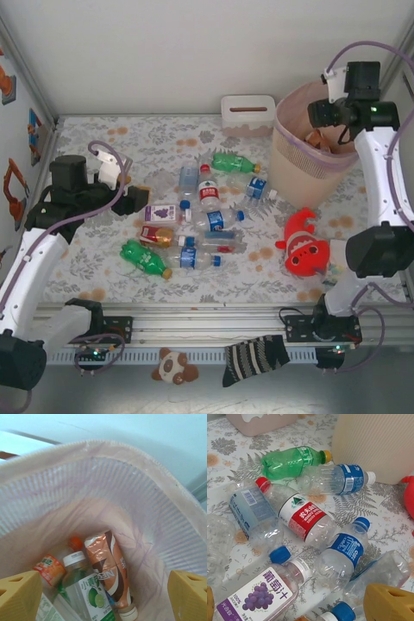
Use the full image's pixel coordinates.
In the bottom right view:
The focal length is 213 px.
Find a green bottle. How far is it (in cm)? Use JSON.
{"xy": [292, 462], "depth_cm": 43.7}
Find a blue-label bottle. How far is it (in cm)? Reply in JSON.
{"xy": [340, 479], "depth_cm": 43.3}
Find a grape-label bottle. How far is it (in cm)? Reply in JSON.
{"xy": [257, 602], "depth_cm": 28.7}
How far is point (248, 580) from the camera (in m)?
0.310
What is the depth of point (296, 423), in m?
0.604
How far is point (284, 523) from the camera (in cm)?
37.8
